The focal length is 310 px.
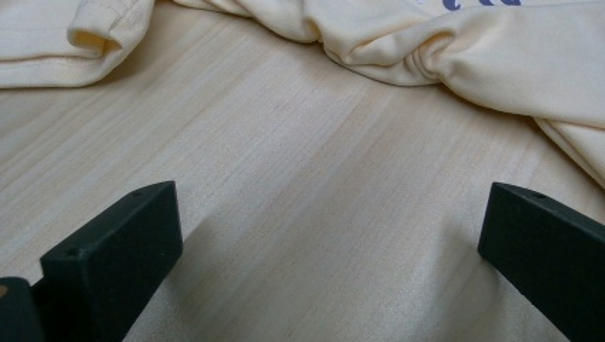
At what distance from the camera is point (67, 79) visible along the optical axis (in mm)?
125

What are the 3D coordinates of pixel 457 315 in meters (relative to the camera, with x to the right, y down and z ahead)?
(0.044, 0.042, 0.088)

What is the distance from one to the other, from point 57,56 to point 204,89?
0.209ft

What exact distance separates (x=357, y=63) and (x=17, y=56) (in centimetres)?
14.2

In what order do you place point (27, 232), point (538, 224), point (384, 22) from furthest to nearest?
point (384, 22), point (27, 232), point (538, 224)

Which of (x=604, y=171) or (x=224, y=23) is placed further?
(x=224, y=23)

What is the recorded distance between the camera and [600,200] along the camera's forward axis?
0.104 metres

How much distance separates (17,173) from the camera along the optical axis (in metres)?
0.110

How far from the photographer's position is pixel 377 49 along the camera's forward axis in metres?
0.120

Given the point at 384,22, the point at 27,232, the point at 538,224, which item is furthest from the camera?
the point at 384,22

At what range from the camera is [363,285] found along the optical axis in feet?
0.303

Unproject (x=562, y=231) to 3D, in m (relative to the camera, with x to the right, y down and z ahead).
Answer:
(0.054, 0.012, 0.063)

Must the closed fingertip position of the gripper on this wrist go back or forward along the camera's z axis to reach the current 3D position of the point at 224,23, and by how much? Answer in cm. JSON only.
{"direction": "forward", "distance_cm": 3.0}

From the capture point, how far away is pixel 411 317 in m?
0.088

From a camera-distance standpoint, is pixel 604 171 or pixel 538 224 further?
pixel 604 171

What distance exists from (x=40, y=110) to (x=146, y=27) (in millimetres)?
53

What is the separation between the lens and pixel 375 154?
11.2 centimetres

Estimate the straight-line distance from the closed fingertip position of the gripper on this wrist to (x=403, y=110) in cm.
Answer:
4.4

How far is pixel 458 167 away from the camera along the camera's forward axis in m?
0.110

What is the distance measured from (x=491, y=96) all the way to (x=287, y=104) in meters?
0.076

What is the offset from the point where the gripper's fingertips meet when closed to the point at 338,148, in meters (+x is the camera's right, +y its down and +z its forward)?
(0.004, -0.016, 0.000)

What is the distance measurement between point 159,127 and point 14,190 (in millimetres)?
52

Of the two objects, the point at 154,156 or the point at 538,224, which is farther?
the point at 154,156

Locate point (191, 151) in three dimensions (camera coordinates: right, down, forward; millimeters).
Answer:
(-41, -7, 113)

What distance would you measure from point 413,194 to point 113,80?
5.02 inches

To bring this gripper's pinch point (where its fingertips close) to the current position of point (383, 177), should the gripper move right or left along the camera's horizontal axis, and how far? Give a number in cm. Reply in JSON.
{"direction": "right", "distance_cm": 1.8}

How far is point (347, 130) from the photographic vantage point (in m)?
0.117
